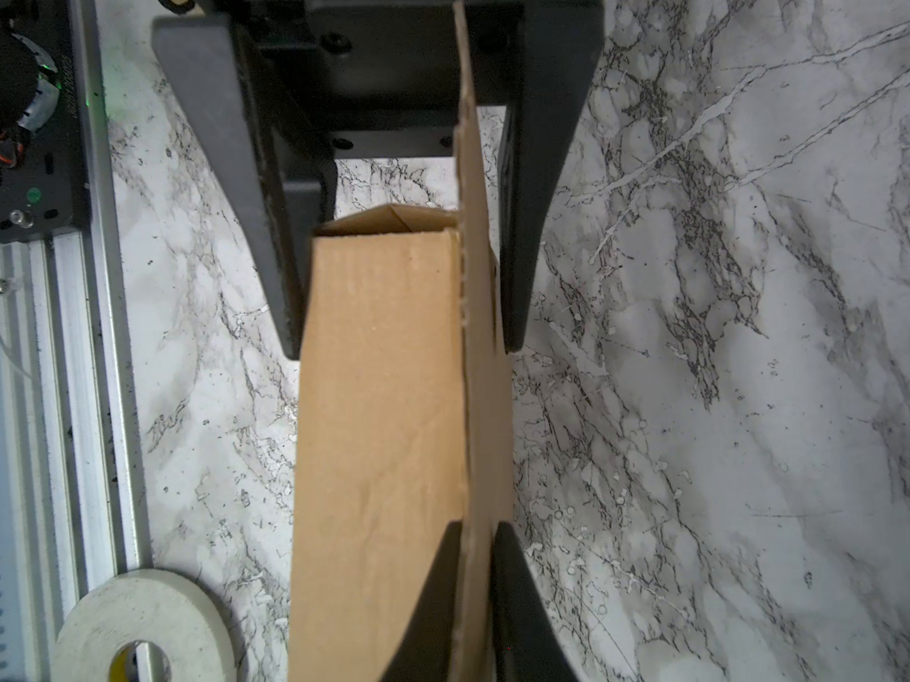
The box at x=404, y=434 — how much sideways and how much up or down to line up? A rough figure will do.
Relative to where the gripper currently aims, the box lies 0.02 m left and 0.02 m up.

If I want the fingers aimed exactly at the white tape roll, how do I shift them without going forward? A rough figure will do.
Along its own axes, the gripper should go toward the white tape roll by 0.21 m left and 0.17 m down.

Range to the box? A rough figure will do.
Relative to the camera, the box sits at a depth of 0.10 m.

In this picture, how far from the camera is the white tape roll? A rough figure will do.
From where the picture was taken, the white tape roll is about 0.24 m away.

